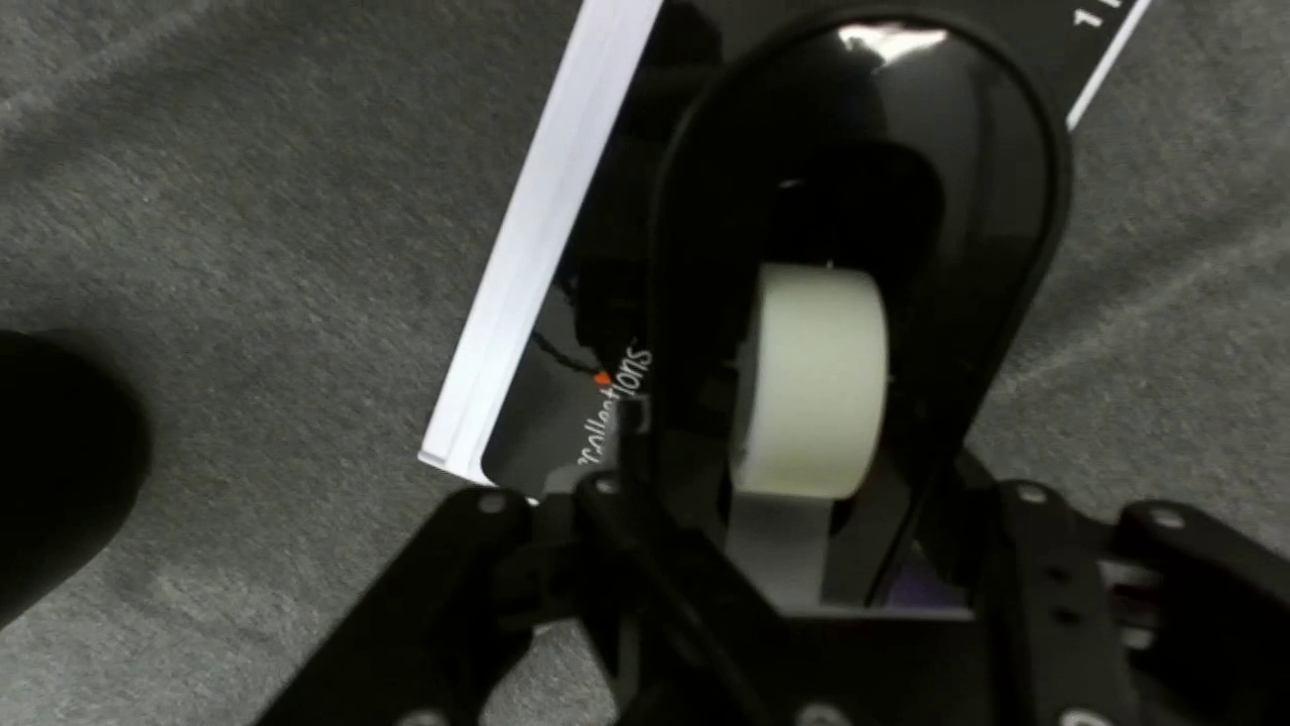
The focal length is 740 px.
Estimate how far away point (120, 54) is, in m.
0.198
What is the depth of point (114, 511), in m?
0.221
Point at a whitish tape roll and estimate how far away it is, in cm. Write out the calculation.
Position in the image: (812, 356)
Edges: (800, 496), (823, 268)
Span in the image = √((823 - 800)² + (496 - 268)²) = 229 px
Real span ≈ 4.4 cm
Distance = focal length × real span / span in the image = 740 × 4.4 / 229 = 14.2 cm
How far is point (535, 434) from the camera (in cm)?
21.6
